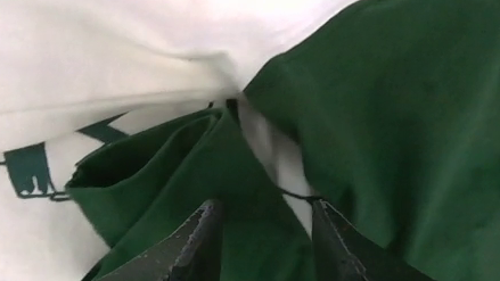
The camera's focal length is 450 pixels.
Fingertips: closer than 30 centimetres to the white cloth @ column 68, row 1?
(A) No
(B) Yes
B
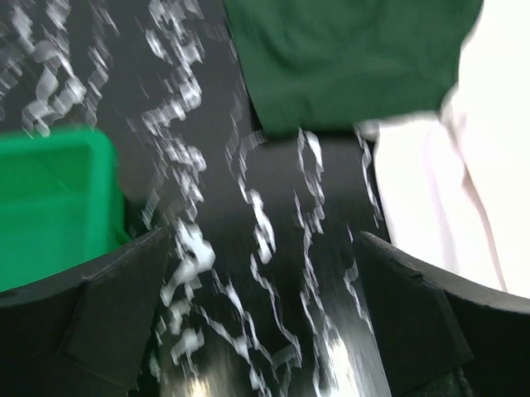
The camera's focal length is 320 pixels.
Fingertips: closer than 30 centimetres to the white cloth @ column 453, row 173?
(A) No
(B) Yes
B
